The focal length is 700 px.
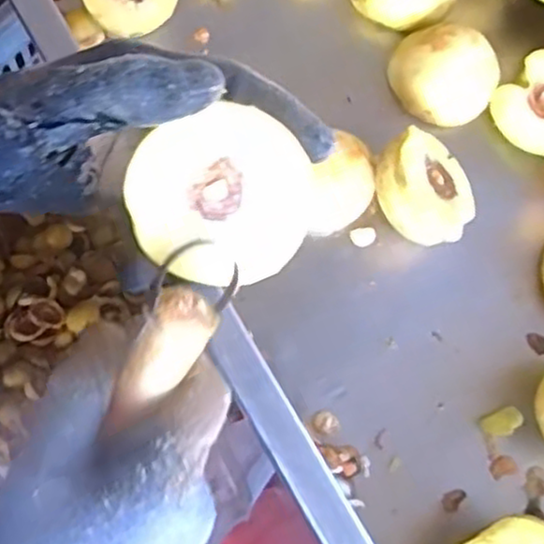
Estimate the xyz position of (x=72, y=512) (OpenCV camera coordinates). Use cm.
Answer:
(-6.5, 7.7, 23.1)

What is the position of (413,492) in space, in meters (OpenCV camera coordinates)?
(0.075, 0.120, 0.431)

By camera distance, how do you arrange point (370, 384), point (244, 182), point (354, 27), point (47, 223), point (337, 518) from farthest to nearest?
point (47, 223)
point (354, 27)
point (370, 384)
point (337, 518)
point (244, 182)

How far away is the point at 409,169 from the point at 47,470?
0.265m

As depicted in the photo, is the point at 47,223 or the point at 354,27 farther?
the point at 47,223

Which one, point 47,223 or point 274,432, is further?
point 47,223

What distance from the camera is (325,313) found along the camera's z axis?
1.443ft

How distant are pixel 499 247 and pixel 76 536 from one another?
0.331 metres

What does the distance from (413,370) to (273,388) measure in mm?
105

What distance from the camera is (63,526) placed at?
0.230 meters

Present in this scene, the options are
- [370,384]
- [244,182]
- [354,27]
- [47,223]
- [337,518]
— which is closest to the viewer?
[244,182]

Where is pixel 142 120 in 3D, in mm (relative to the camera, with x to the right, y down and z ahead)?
(-45, -53, 237)

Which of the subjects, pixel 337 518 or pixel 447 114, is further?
pixel 447 114

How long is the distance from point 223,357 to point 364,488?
117mm

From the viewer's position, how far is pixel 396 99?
1.562ft

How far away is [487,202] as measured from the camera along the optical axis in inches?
18.78

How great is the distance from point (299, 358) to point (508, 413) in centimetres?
12.3

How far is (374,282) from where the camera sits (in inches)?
17.67

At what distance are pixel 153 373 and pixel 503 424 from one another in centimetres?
26.2

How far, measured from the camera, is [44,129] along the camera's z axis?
0.769 ft

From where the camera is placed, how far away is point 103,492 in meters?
0.233

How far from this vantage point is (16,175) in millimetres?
256

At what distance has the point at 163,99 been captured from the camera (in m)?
0.232
